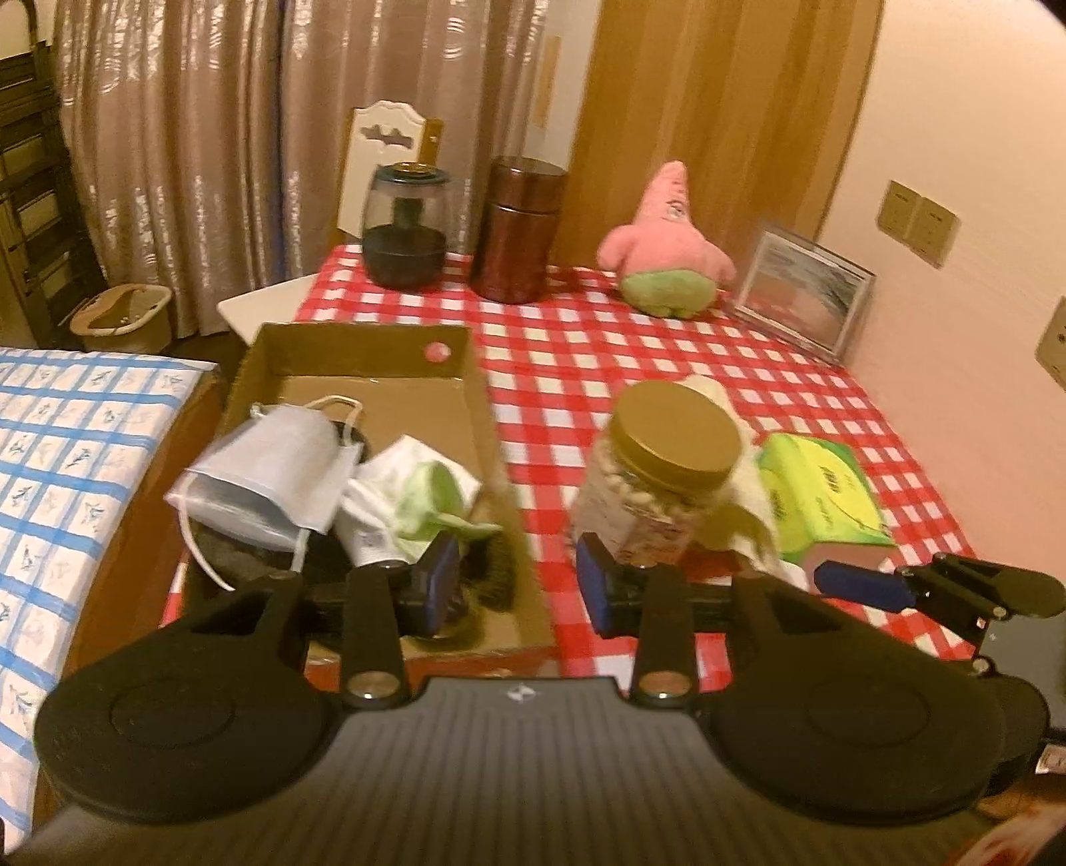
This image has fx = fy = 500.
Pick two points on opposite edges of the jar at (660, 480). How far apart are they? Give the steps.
Physical size ≈ 9.5 cm
Endpoints: (591, 452), (718, 504)
Size in pixels = √((718 - 591)² + (504 - 452)²) = 137 px
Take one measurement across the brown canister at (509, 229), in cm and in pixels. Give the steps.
Physical size ≈ 10.2 cm
Endpoints: (481, 224), (554, 237)
Size in pixels = √((554 - 481)² + (237 - 224)²) = 74 px
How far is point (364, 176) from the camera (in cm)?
119.6
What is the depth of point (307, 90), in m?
1.216
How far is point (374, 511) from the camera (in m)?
0.326
